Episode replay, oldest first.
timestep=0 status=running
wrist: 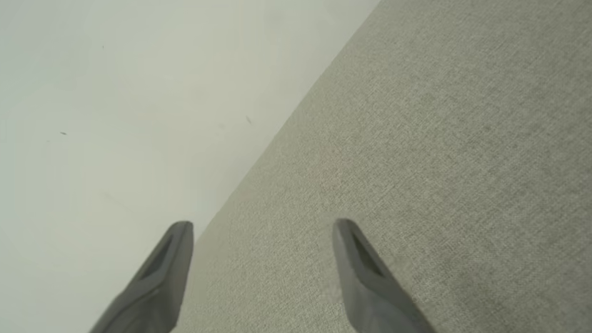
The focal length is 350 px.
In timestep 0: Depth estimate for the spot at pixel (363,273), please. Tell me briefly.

About 8.7cm from the camera.

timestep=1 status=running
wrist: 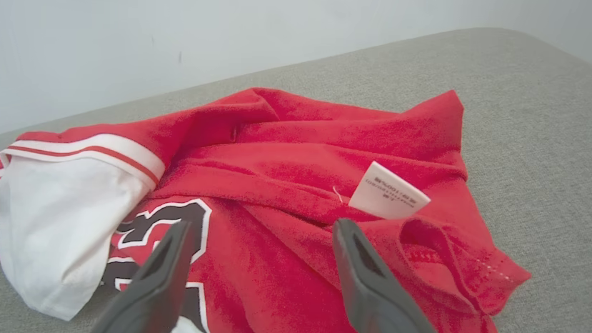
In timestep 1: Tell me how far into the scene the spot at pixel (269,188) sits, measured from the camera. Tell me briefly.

Depth: 17.7cm.

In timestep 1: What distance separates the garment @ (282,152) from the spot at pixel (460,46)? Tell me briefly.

Around 32.5cm.

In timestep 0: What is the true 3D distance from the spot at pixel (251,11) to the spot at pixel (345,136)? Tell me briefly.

I get 34.4cm.

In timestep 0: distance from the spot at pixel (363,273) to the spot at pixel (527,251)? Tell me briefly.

roughly 9.0cm

